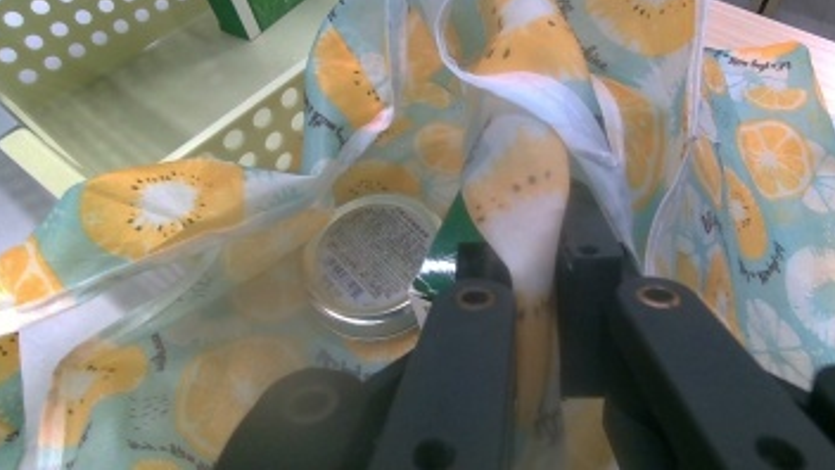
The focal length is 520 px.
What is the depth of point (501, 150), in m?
0.094
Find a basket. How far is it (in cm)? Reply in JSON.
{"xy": [91, 8], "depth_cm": 31.7}
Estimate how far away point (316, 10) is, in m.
0.374
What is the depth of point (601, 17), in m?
0.152
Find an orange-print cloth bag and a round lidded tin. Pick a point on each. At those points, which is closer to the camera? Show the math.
Orange-print cloth bag: at (520, 172), depth ≈ 9.1 cm
Round lidded tin: at (368, 257), depth ≈ 21.0 cm
Depths: 9.1 < 21.0
Answer: orange-print cloth bag
